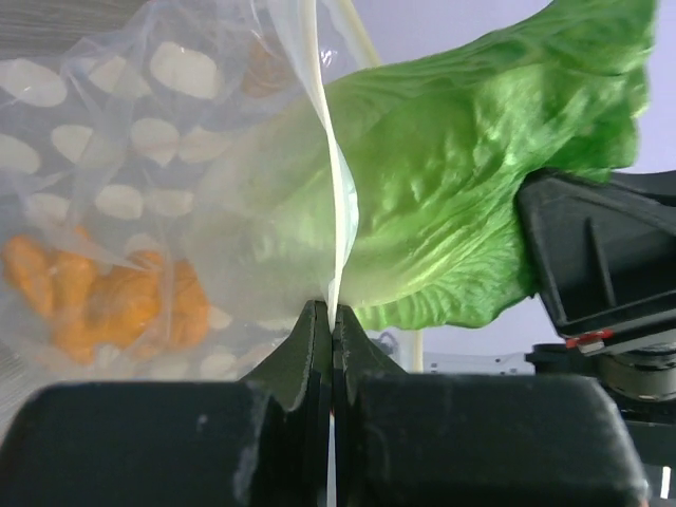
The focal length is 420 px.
point [551, 86] depth from viewpoint: 13.6 centimeters
point [114, 121] camera depth: 30.6 centimeters
point [341, 326] or point [141, 229] farther away: Point [141, 229]
distance camera to point [75, 364]: 28.5 centimeters
distance point [341, 326] to point [43, 278]: 25.4 centimeters
point [43, 278] z distance from camera: 27.2 centimeters
point [79, 136] range from camera: 29.8 centimeters
